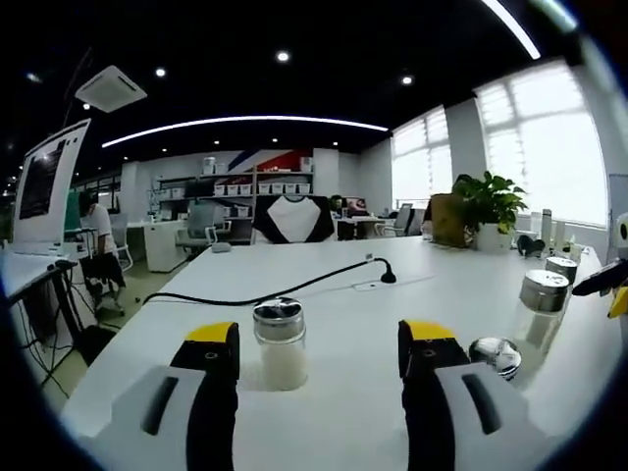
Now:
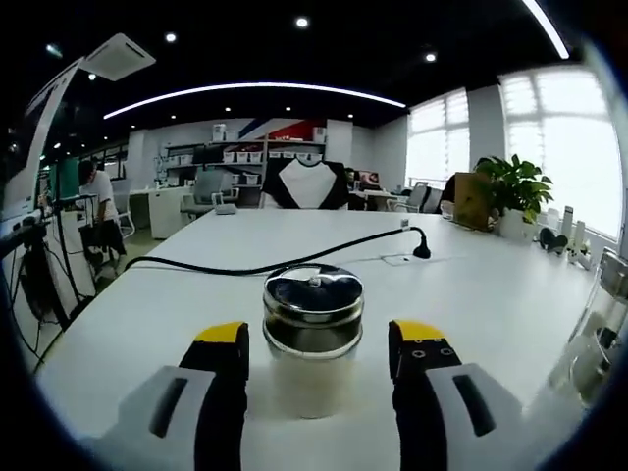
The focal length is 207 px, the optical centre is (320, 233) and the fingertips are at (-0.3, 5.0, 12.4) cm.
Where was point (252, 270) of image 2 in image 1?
[248, 301]
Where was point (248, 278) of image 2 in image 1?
[244, 307]
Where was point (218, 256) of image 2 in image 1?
[218, 289]
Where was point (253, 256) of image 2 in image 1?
[247, 288]
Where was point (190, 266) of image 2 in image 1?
[196, 299]
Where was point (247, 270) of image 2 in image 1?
[244, 301]
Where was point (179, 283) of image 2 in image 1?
[190, 312]
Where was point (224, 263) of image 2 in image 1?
[223, 295]
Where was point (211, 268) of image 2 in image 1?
[214, 300]
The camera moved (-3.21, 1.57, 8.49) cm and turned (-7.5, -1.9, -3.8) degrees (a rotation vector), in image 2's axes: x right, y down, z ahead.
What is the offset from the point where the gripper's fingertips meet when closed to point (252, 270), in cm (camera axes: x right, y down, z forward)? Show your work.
Same point in image 1: (248, 301)
Lens distortion: small
With the camera's turn undone = (248, 301) rotated by (7.5, 1.9, 3.8) degrees = (254, 267)
Disparity in y = 267 − 270 = -3 px, too small to triangulate
Depth ≈ 26.4 cm
Right of the camera ≈ -9.2 cm
Down from the camera ≈ 5.0 cm
From the fingertips = (right, down, depth) − fingertips = (-9.2, 5.0, 26.4) − (-0.3, 5.0, 12.4) = (-8.9, 0.0, 14.0) cm
Would the fingertips close on that exact spot? no
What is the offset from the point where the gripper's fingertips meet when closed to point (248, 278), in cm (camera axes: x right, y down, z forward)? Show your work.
Same point in image 1: (244, 307)
Lens distortion: small
With the camera's turn undone = (244, 307) rotated by (7.5, 1.9, 3.8) degrees = (251, 272)
Disparity in y = 272 − 278 = -6 px, too small to triangulate
Depth ≈ 26.0 cm
Right of the camera ≈ -9.6 cm
Down from the camera ≈ 6.0 cm
From the fingertips = (right, down, depth) − fingertips = (-9.6, 6.0, 26.0) − (-0.3, 5.0, 12.4) = (-9.3, 1.0, 13.6) cm
Would the fingertips close on that exact spot? no
